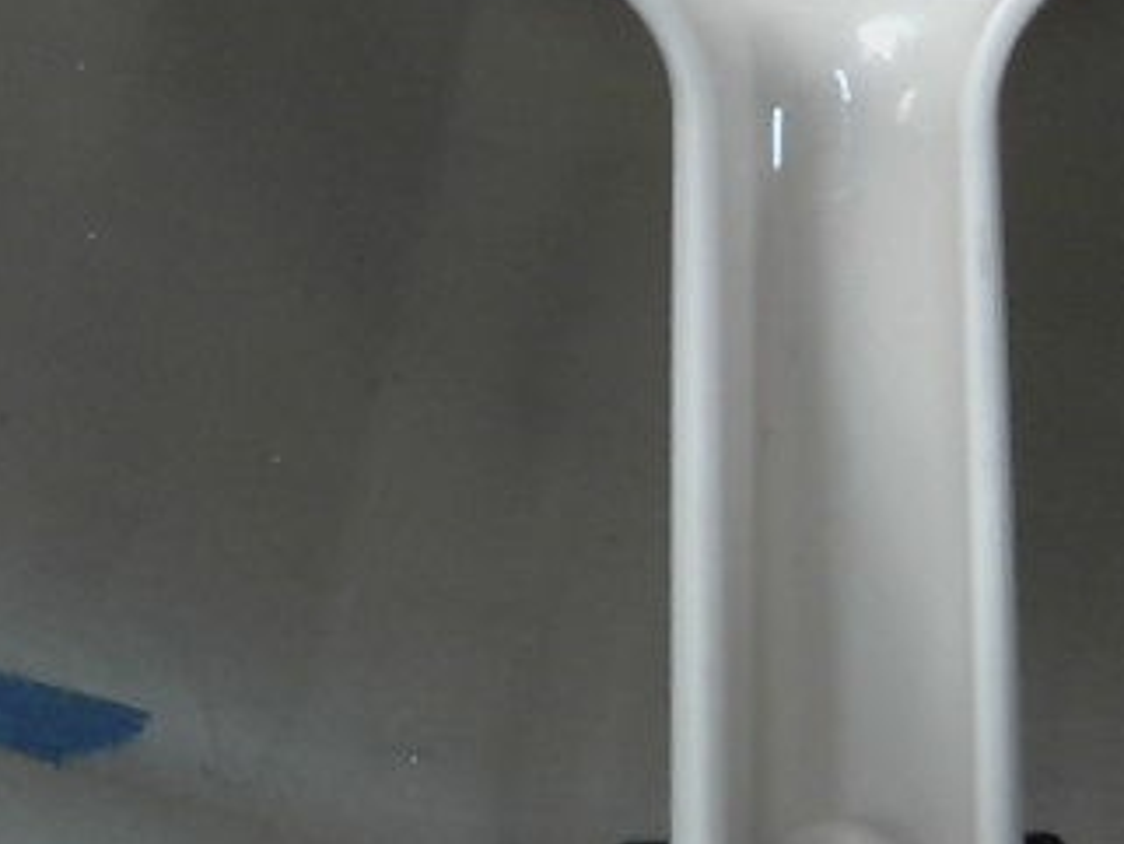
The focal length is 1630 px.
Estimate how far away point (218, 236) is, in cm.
22.0
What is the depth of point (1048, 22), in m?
0.215
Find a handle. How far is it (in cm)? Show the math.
Pixel: (845, 481)
Edges: (676, 590), (1008, 582)
Size in the image = sqrt((1008 - 676)^2 + (590 - 582)^2) = 332 px
Physical size ≈ 2.9 cm
Distance from the camera = focal length * physical size / size in the image = 1630 * 2.9 / 332 = 14.2 cm
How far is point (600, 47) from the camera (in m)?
0.218
